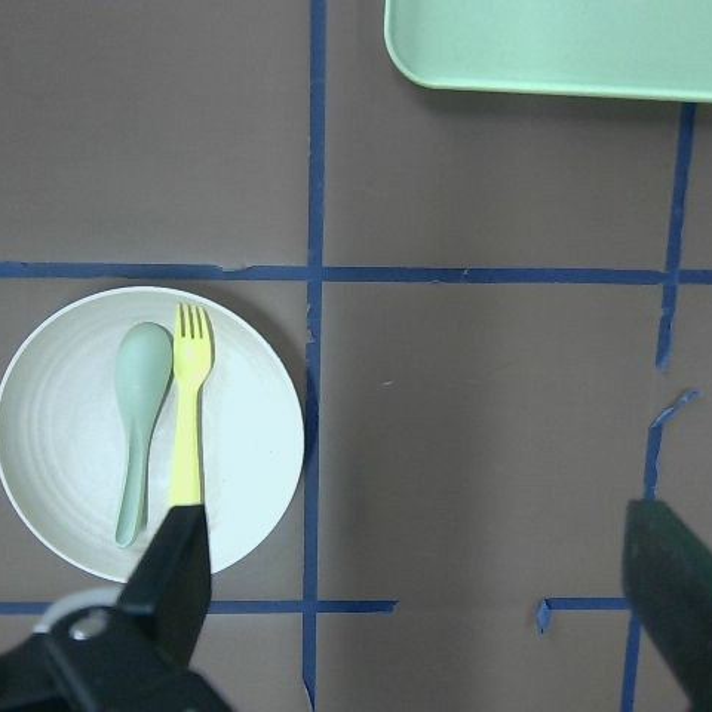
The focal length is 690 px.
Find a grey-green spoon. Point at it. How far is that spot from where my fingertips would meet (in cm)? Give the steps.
Where the fingertips would meet: pixel (415, 521), depth: about 15.9 cm
Grey-green spoon: pixel (143, 359), depth: about 44.1 cm
Ahead = object depth - fingertip depth = 44.1 - 15.9 = 28.2 cm
Right of the fingertips: about -15.3 cm
Down from the fingertips: about -3.4 cm
Straight-line distance = sqrt(ahead^2 + right^2 + down^2) = sqrt(28.2^2 + (-15.3)^2 + (-3.4)^2) = 32.3 cm
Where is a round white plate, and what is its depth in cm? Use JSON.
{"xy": [58, 426], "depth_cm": 45.7}
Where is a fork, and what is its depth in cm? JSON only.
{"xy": [193, 349], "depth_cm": 44.2}
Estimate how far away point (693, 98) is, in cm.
43.0
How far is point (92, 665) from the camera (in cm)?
9.1
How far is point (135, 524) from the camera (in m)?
0.468
